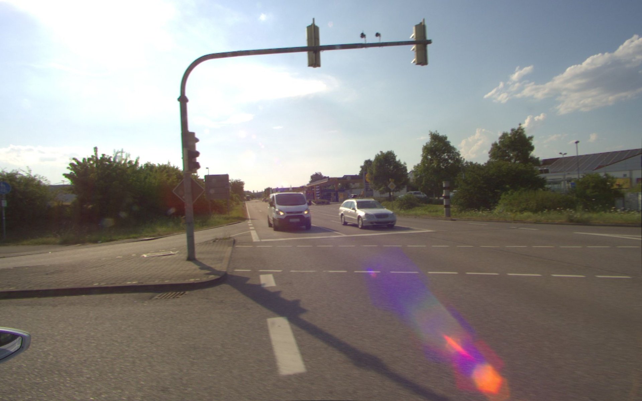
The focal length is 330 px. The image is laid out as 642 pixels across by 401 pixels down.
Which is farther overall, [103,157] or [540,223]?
[103,157]

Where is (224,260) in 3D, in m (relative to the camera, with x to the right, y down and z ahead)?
(-2.57, 1.37, 8.73)

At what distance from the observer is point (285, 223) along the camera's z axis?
16.4 meters

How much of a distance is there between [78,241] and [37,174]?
11040 millimetres

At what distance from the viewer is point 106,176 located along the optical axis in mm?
22243

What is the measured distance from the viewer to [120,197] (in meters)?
23.9

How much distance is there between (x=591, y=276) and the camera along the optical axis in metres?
6.12

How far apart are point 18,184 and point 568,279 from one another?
26208 millimetres

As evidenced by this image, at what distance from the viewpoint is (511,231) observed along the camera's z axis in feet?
46.6

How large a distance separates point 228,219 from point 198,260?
21.2 m

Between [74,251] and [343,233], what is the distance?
35.1 ft

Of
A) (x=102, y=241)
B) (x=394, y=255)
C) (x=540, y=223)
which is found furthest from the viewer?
(x=540, y=223)

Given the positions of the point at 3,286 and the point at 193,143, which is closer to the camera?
the point at 3,286

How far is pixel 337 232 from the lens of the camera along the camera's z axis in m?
15.7

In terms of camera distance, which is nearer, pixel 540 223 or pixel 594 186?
pixel 540 223

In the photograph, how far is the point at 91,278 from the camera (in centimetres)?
663

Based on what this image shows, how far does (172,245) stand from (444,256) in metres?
9.89

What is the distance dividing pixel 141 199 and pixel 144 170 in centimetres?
474

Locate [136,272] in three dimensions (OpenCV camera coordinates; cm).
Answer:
(-411, 142, 730)

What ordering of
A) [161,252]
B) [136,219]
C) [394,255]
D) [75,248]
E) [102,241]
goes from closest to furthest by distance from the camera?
[394,255]
[161,252]
[75,248]
[102,241]
[136,219]

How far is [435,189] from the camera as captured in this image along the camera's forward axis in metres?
43.1

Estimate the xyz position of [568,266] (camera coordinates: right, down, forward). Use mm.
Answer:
(5249, 1228, 6959)

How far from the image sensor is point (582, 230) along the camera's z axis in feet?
45.4
